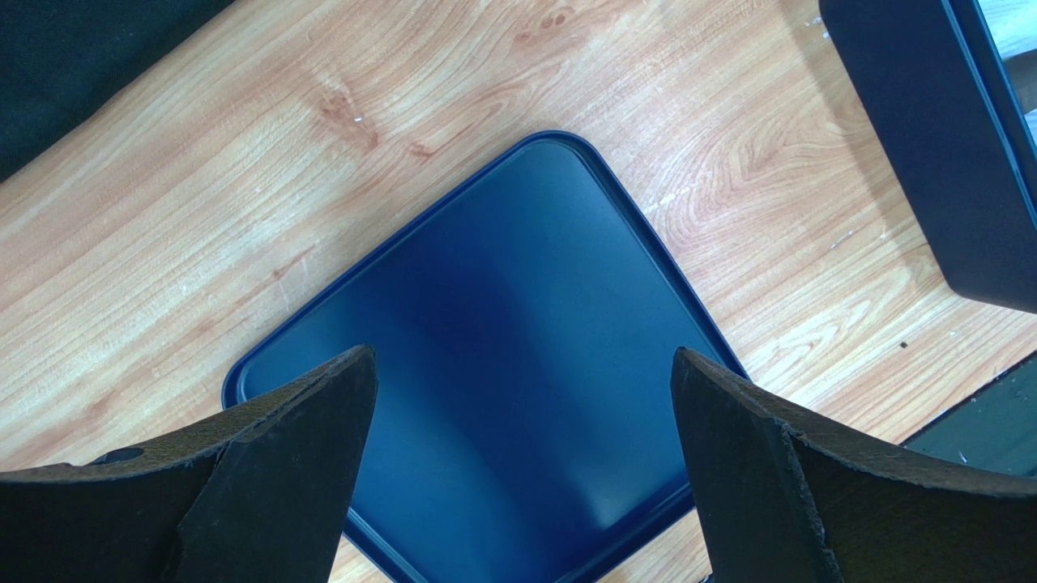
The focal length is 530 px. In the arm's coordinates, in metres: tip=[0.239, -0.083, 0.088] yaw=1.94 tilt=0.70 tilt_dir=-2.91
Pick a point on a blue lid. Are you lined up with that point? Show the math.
Blue lid: pixel (523, 308)
Going straight down, the gripper lands at: (502, 306)
Error right in the picture: about 0.009 m
Error up in the picture: about -0.001 m
Picture right, in the arm's axes = (cos(yaw), sin(yaw)) = (cos(1.94), sin(1.94)) = (-0.361, 0.933)
Picture up, in the arm's axes = (-sin(yaw), cos(yaw)) = (-0.933, -0.361)
Move = error right * picture right + error up * picture up = 0.009 * (-0.361, 0.933) + (-0.001) * (-0.933, -0.361) = (-0.002, 0.009) m
Target = tip + move = (0.239, -0.083) + (-0.002, 0.009) = (0.237, -0.074) m
Distance to move = sqrt((-0.002)^2 + 0.009^2) = 0.009 m
Lined up (within 0.02 m)? 0.009 < 0.02, so yes
